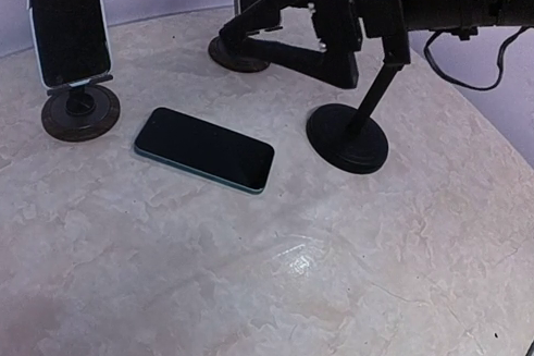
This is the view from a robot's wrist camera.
Longest visible extent of the phone seen at x=214, y=152? Tell me briefly. Answer: Somewhere around 14.5 cm.
Estimate the camera's range to the stand seen at x=82, y=112. Tell me briefly. Answer: I'd say 38.2 cm.
Depth to the phone seen at x=214, y=152, please. Tell me briefly. Answer: 40.5 cm from the camera.
